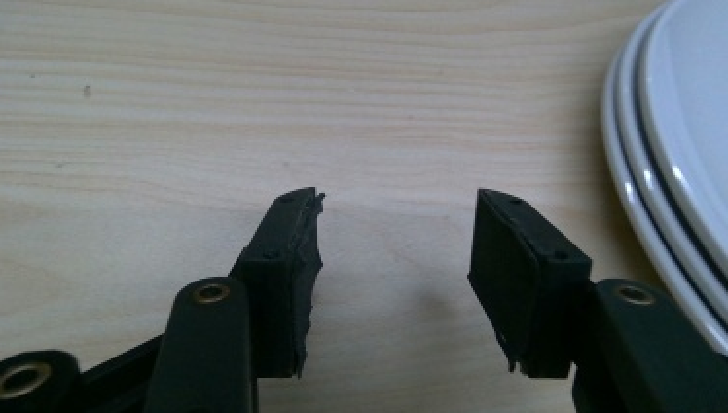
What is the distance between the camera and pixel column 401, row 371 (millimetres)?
about 106 millimetres
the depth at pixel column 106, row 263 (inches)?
about 4.3 inches
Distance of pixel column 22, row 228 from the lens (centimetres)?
about 10.9 centimetres
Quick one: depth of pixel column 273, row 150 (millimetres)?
about 131 millimetres
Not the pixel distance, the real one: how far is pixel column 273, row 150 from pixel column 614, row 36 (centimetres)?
about 17.0 centimetres
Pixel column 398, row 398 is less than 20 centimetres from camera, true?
yes
